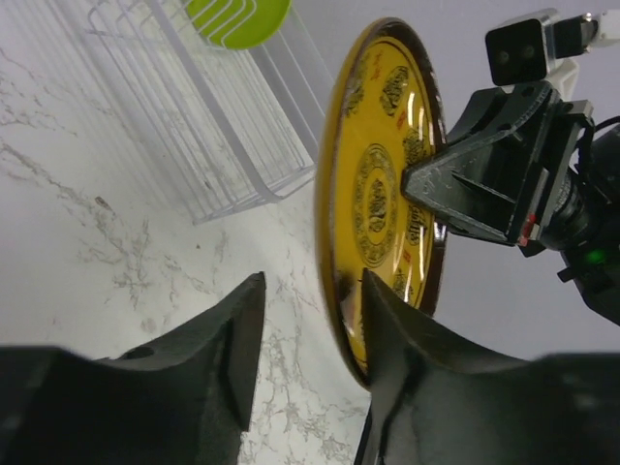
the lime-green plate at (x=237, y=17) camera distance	19.8 inches
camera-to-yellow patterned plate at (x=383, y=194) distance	6.9 inches
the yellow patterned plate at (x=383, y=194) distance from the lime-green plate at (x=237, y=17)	17.5 inches
